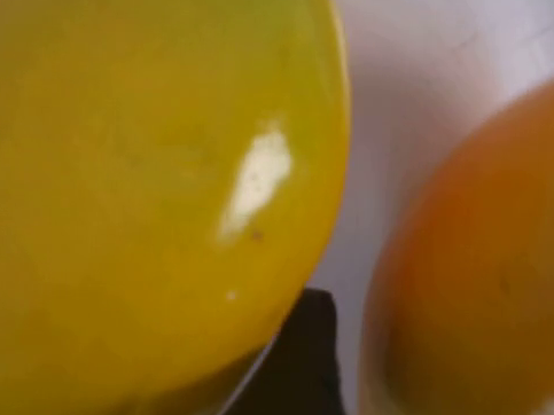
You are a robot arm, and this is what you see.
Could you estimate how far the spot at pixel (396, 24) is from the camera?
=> 0.134 metres
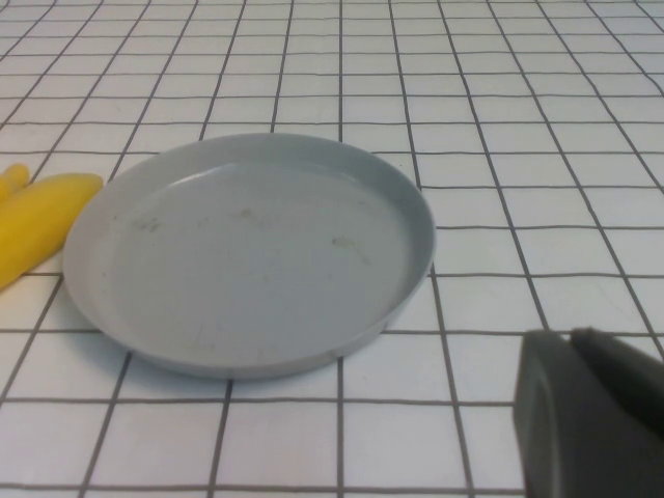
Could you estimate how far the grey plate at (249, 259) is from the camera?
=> 0.351 metres
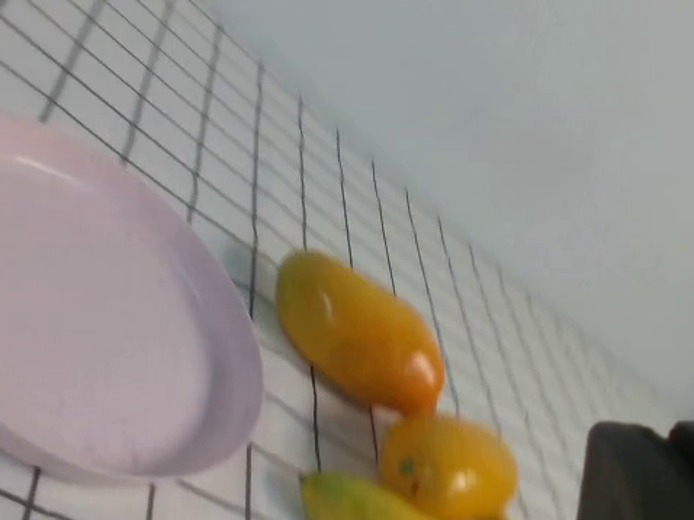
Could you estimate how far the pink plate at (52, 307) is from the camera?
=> 0.362 metres
